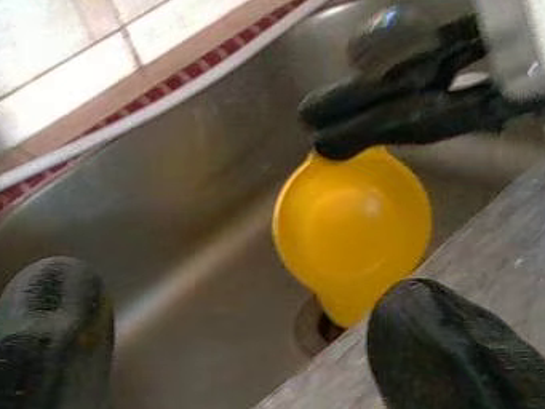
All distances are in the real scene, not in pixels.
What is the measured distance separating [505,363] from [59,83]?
20.03 inches

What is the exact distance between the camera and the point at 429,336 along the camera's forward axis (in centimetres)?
8.6

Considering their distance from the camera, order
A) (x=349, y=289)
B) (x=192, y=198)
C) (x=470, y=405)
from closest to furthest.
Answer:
(x=470, y=405) < (x=349, y=289) < (x=192, y=198)

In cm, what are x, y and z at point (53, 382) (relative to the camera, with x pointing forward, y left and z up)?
(6.5, 2.3, -1.9)

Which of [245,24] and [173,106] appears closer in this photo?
[173,106]

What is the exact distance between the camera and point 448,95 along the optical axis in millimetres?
229

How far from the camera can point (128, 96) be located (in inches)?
20.53

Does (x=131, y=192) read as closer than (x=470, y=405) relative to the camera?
No

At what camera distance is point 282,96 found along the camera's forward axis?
0.555 metres

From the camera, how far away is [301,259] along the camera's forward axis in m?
0.464

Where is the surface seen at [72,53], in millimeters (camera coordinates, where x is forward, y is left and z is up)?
(531, 166, 125)

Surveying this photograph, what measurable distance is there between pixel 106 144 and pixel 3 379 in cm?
42.2

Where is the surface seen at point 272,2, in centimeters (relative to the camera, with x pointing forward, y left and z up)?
(59.7, 0.2, 17.9)

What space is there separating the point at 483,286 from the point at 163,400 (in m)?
0.297

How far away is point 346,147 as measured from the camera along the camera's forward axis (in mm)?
274

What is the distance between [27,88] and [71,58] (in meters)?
0.045

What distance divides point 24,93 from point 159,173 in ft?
0.427

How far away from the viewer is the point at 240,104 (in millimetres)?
532

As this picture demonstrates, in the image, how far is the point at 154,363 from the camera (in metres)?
0.463

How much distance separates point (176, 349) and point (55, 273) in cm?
39.2

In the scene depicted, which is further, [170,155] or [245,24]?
[245,24]

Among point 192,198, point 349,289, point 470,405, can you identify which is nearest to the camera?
point 470,405

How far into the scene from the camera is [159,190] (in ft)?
1.640
